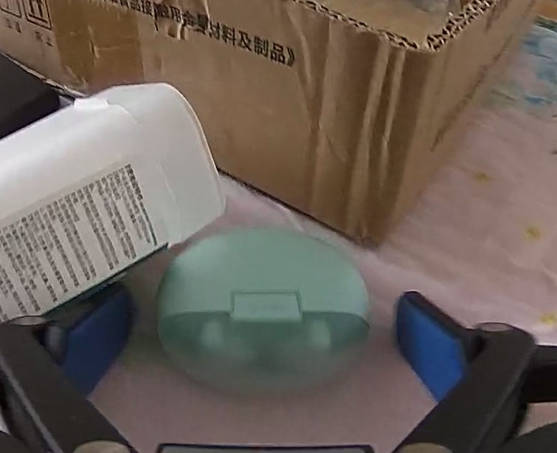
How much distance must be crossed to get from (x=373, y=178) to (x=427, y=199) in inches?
2.02

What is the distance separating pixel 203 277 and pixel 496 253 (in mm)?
107

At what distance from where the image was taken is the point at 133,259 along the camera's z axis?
0.133 m

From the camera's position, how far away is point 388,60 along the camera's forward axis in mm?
128

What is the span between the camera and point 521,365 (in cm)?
8.0

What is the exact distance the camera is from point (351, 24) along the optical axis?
12.8cm

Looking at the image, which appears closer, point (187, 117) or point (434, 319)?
point (434, 319)

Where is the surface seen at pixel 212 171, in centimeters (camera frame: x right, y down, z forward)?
(-1.7, -1.4, 13.8)

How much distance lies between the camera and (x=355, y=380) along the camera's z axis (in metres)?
0.150

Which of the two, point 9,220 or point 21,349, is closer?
point 21,349

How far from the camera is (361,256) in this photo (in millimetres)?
178

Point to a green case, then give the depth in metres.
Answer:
[265, 317], 0.121 metres

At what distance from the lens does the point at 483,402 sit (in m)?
0.071

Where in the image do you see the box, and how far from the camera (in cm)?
(254, 62), 15.3 cm

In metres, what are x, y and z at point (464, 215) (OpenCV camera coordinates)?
(0.068, -0.003, 0.194)

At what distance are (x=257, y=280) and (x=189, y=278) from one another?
1.6 centimetres

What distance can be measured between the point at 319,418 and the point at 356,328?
3.3cm

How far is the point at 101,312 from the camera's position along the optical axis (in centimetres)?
12.1

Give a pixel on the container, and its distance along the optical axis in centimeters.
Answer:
(55, 210), 12.0 centimeters

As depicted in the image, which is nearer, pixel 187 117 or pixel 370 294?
pixel 187 117
